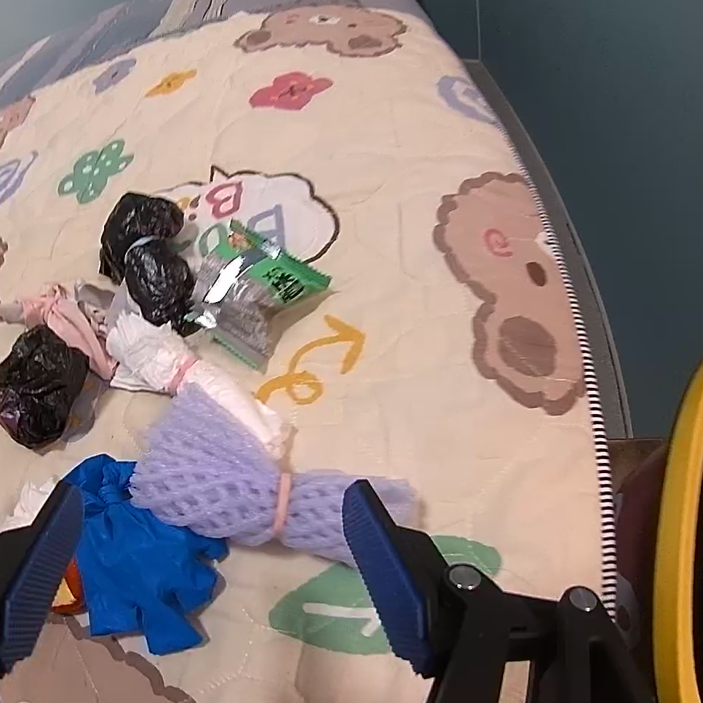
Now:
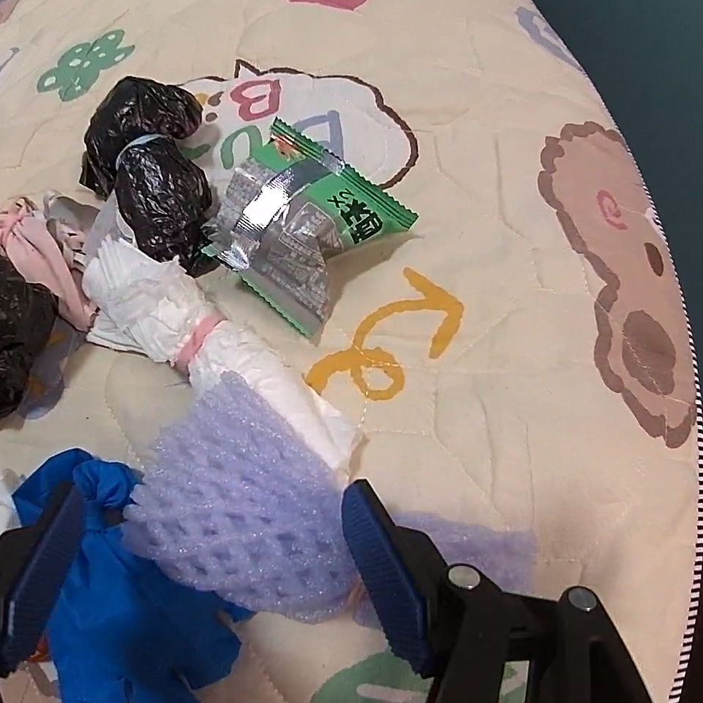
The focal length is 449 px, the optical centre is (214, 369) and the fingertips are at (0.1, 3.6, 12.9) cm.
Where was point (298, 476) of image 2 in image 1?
[236, 446]
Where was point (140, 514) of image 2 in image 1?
[138, 478]
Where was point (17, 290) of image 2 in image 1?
[61, 349]
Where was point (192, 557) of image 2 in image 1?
[172, 503]
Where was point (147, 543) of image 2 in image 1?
[144, 498]
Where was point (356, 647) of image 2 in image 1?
[298, 572]
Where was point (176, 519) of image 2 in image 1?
[161, 480]
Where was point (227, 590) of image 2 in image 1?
[195, 524]
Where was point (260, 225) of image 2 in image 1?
[219, 297]
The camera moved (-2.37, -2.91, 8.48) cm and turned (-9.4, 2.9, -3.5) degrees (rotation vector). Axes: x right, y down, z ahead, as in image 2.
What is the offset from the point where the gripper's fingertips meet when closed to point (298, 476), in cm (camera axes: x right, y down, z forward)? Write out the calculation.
In image 1: (236, 446)
Lens distortion: small
With the camera's turn undone = (236, 446) rotated by (9.4, -2.9, 3.5) degrees = (211, 372)
Parallax in y = 372 − 476 = -104 px
Pixels from centre = 372 − 369 = 3 px
Depth = (focal length × move down − pixels from centre × move ahead) / parallax = (449 × (-2.91) − 3 × 8.48) / (-104) = (-1306.59 − 25.44) / (-104) = -1332.03 / (-104) = 12.8 cm
Right of the camera ≈ 2.5 cm
Down from the camera ≈ 3.2 cm
From the fingertips = (right, down, depth) − fingertips = (2.5, 3.2, 12.8) − (0.1, 3.6, 12.9) = (2.4, -0.4, -0.1) cm
Between the fingers? maybe
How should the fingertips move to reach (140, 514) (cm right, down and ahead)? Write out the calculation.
In image 1: (138, 478)
Lens distortion: small
With the camera's turn undone = (138, 478) rotated by (9.4, -2.9, 3.5) degrees = (112, 398)
Parallax in y = 398 − 514 = -116 px
Pixels from centre = 398 − 369 = 29 px
Depth = (focal length × move down − pixels from centre × move ahead) / parallax = (449 × (-2.91) − 29 × 8.48) / (-116) = (-1306.59 − 245.92) / (-116) = -1552.51 / (-116) = 13.4 cm
Right of the camera ≈ -2.3 cm
Down from the camera ≈ 4.5 cm
From the fingertips = (right, down, depth) − fingertips = (-2.3, 4.5, 13.4) − (0.1, 3.6, 12.9) = (-2.4, 0.9, 0.5) cm
Between the fingers? maybe
